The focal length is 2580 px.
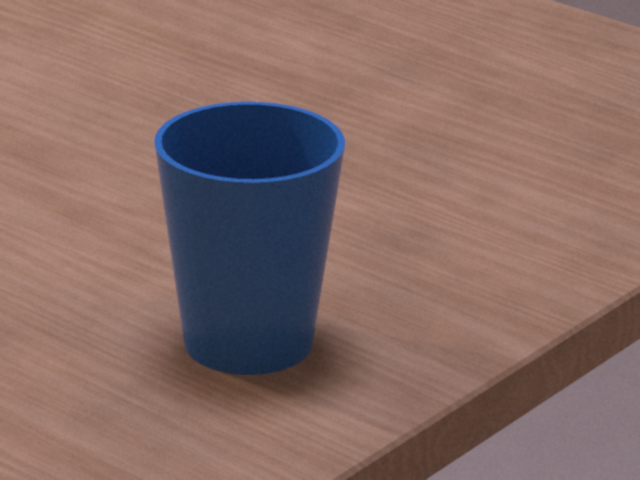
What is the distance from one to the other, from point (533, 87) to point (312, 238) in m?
0.336

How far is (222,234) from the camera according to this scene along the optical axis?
1069 millimetres

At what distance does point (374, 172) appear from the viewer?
1290 millimetres

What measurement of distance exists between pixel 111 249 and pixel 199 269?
0.438 feet

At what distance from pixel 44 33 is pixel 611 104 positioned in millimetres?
320

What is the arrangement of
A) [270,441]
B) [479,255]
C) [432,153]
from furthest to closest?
[432,153] > [479,255] > [270,441]

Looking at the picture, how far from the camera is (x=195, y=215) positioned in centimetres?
107.1

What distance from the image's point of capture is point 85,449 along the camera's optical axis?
3.454 feet

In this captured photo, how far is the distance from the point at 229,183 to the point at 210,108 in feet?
0.239

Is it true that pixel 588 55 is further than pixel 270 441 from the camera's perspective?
Yes

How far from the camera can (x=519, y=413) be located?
1134 mm

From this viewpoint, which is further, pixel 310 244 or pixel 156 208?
pixel 156 208

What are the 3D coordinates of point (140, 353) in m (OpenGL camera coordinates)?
(-0.078, -0.049, -1.124)

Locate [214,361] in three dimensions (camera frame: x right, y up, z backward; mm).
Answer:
(-45, -52, -1109)

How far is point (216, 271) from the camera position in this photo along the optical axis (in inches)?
42.57

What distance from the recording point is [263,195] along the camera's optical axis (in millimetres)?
1058

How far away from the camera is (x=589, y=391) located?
114.11 inches
